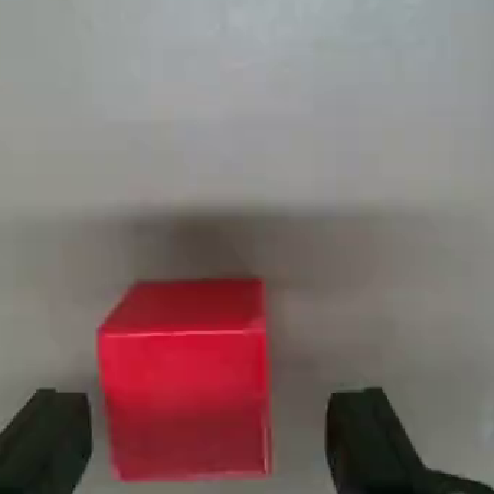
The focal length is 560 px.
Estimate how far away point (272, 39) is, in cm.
18.6
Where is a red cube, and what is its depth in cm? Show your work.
Location: (183, 363)
Edge pixels: (103, 384), (268, 375)
Span in pixels = sqrt((268 - 103)^2 + (384 - 375)^2) = 165 px
True span: about 4.3 cm
Distance = focal length * true span / span in pixels = 560 * 4.3 / 165 = 14.6 cm
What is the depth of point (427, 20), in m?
0.18
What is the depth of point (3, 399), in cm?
20.8
